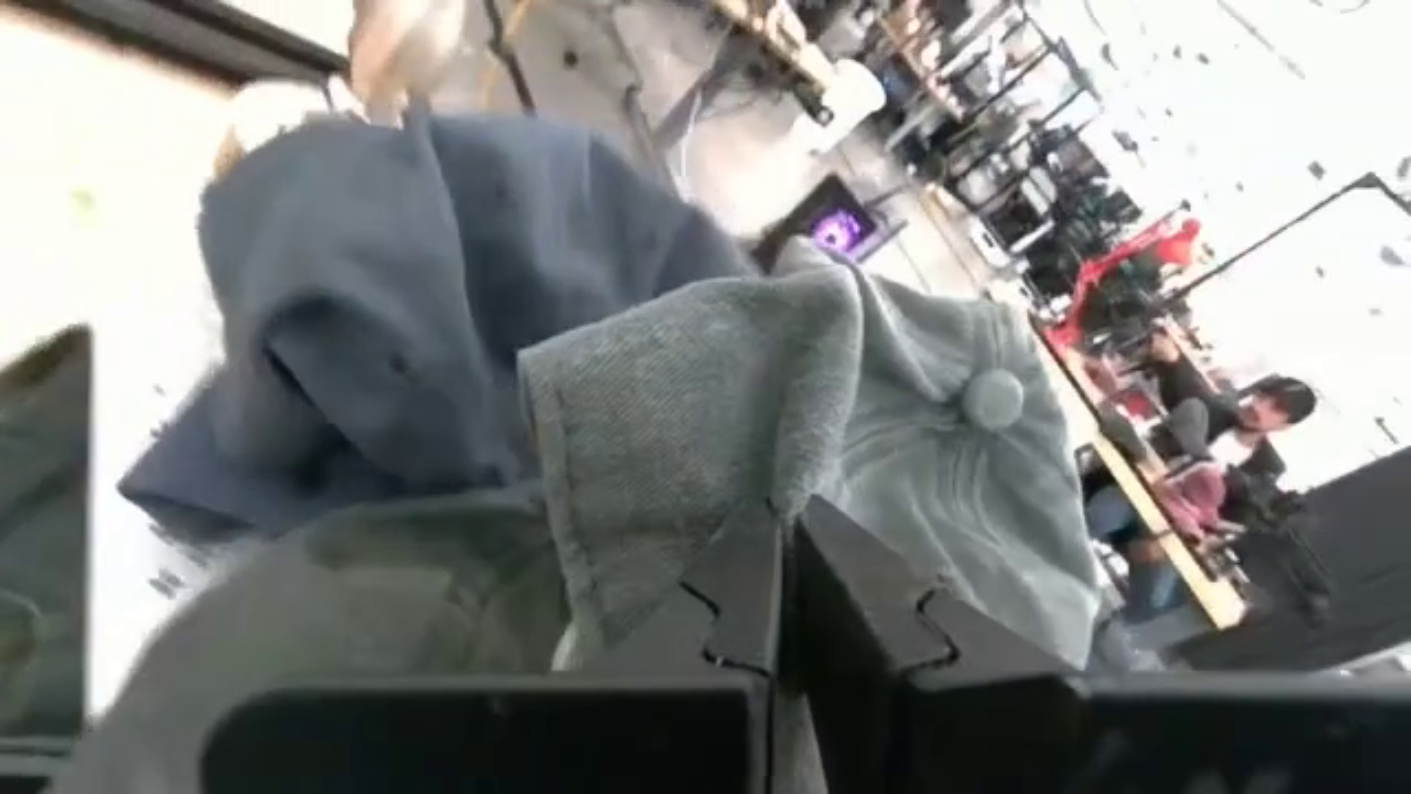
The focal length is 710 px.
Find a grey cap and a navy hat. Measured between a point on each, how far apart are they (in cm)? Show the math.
Grey cap: at (927, 442), depth ~ 15.7 cm
Navy hat: at (378, 287), depth ~ 14.3 cm
Difference across the image ~ 12.0 cm
Depth difference = 15.7 - 14.3 = 1.4 cm
Total distance = sqrt(difference across the image**2 + depth difference**2) = sqrt(12.0**2 + 1.4**2) = 12.1 cm
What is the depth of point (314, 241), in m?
0.144
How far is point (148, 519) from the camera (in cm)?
19.4
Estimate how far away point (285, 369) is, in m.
0.143
